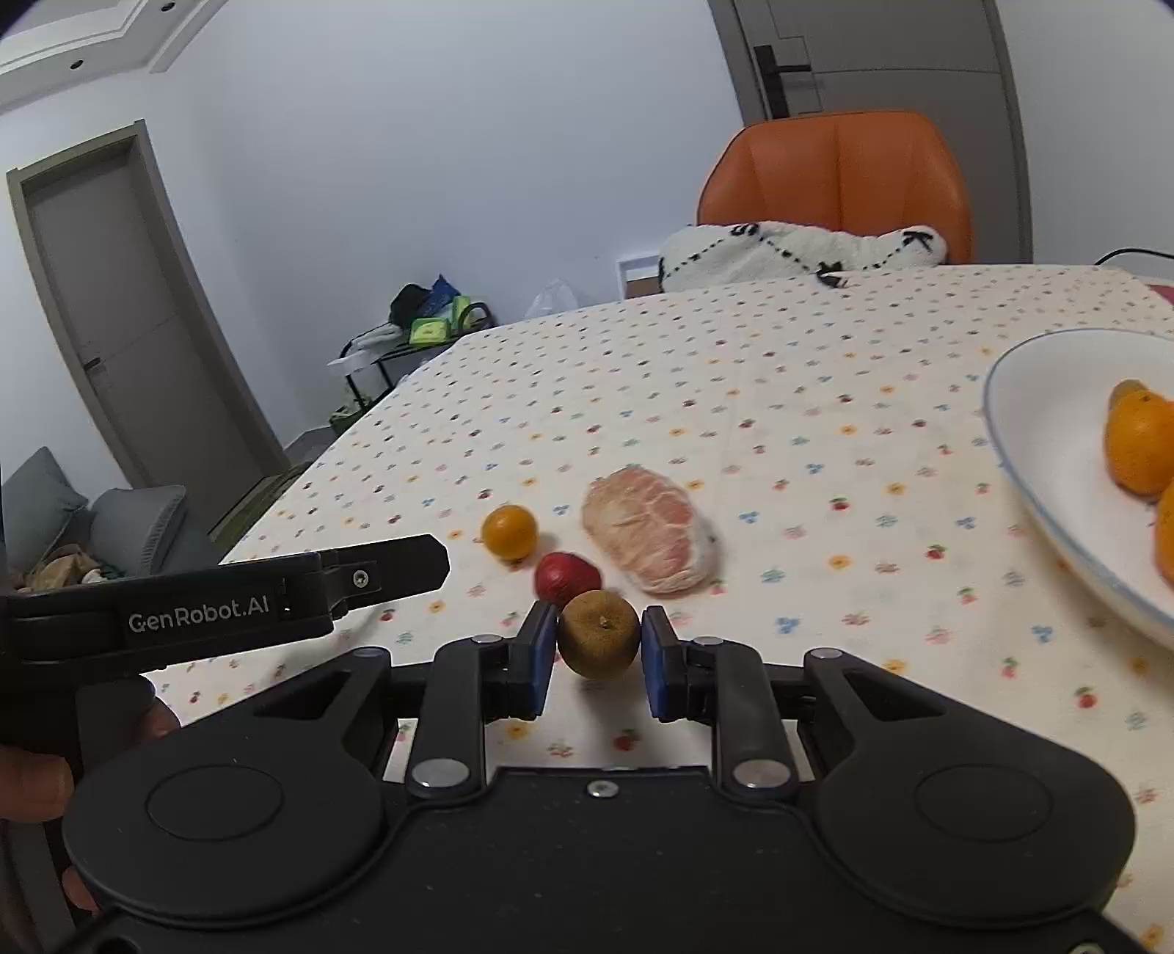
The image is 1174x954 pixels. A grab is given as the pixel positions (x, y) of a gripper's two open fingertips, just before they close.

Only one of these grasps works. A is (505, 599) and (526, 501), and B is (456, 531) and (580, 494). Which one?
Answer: A

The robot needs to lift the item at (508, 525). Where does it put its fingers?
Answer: [[467, 568], [566, 521]]

